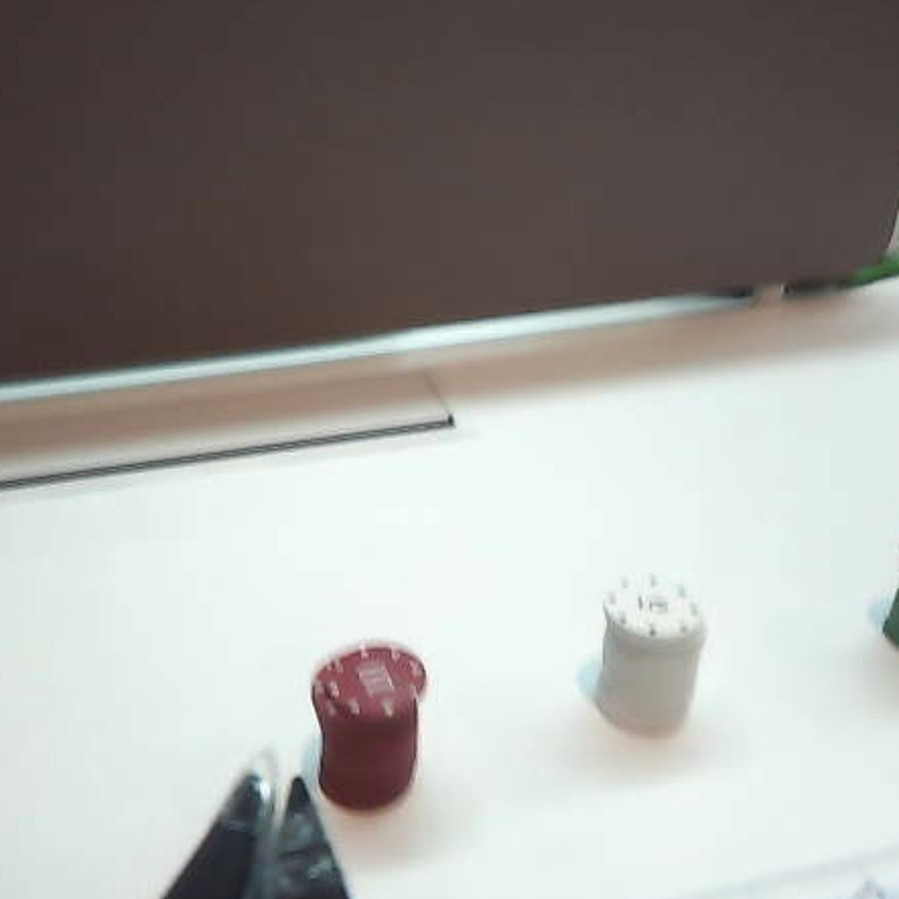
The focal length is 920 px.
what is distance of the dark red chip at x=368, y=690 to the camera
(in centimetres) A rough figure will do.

around 35 centimetres

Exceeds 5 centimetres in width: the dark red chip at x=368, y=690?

nope

